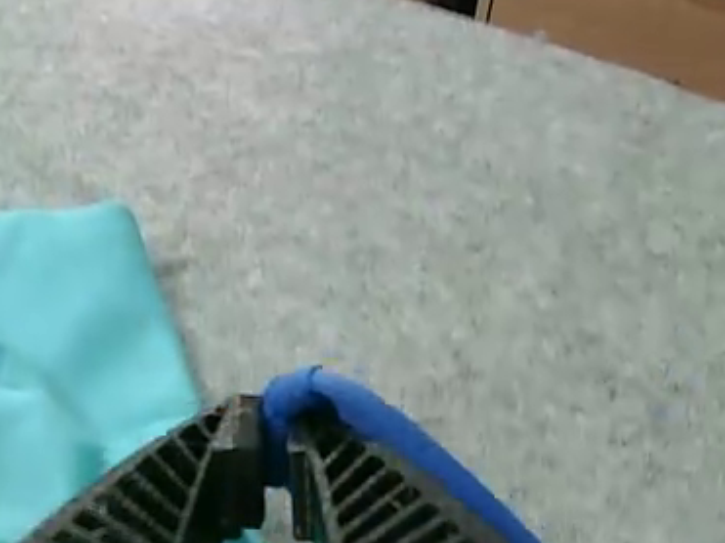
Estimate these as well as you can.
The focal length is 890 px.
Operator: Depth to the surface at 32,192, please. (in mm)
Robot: Close to 331 mm.
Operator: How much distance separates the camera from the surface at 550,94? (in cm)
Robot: About 40.8 cm.
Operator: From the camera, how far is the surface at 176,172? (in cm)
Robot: It's about 34.6 cm away.
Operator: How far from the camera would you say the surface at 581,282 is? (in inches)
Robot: About 12.7 in.
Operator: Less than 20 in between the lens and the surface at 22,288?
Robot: Yes.
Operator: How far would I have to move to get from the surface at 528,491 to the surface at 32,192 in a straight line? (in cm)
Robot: Around 20.9 cm.
